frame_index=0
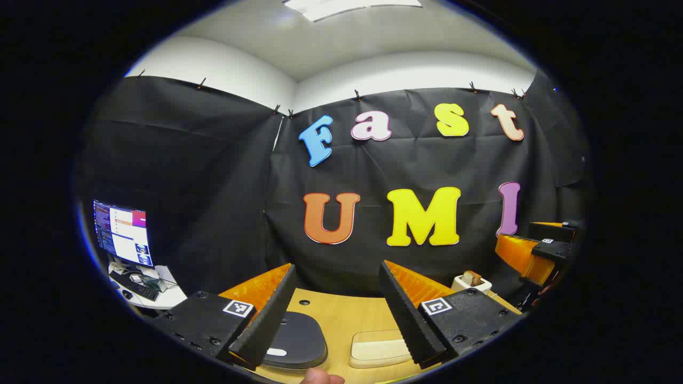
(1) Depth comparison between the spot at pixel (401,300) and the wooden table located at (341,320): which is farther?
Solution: the wooden table located at (341,320)
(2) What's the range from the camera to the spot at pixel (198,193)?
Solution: roughly 68.1 cm
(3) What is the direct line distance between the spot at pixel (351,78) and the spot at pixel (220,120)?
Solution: roughly 110.1 cm
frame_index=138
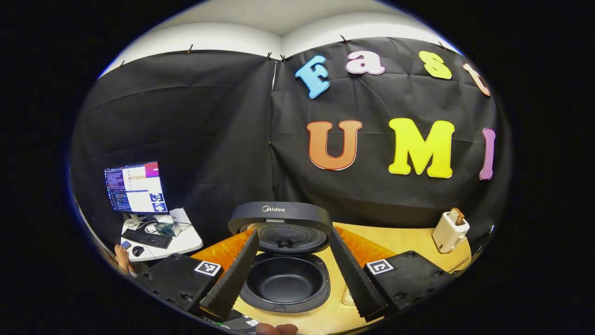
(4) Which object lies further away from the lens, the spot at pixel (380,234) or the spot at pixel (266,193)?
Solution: the spot at pixel (266,193)
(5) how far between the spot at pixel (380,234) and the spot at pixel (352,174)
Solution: roughly 36.9 cm
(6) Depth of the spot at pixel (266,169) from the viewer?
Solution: roughly 103.5 cm
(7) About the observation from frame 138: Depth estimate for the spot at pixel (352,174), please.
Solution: roughly 69.4 cm
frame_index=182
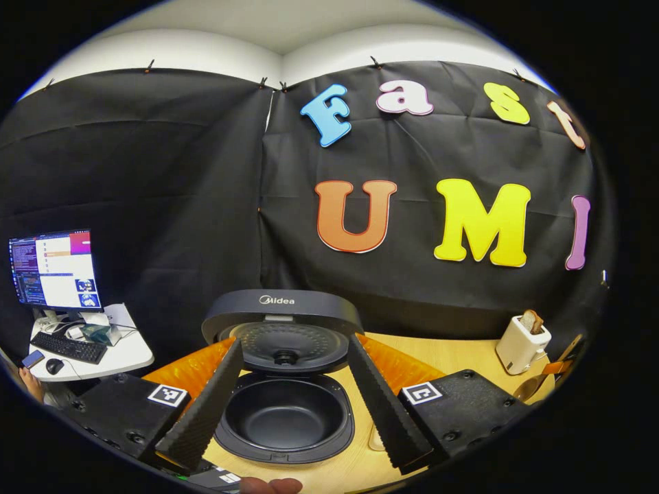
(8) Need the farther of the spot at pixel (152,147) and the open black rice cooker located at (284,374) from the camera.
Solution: the spot at pixel (152,147)
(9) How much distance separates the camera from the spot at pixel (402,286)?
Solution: roughly 67.7 cm
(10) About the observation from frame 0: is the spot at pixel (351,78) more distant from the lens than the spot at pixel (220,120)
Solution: yep
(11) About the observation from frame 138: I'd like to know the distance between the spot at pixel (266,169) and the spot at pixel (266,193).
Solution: roughly 19.7 cm
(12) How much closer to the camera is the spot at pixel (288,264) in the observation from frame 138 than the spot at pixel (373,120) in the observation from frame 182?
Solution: 39.0 cm
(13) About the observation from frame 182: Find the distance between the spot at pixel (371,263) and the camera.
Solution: roughly 74.2 cm
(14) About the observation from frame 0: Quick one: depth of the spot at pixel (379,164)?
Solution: roughly 77.0 cm
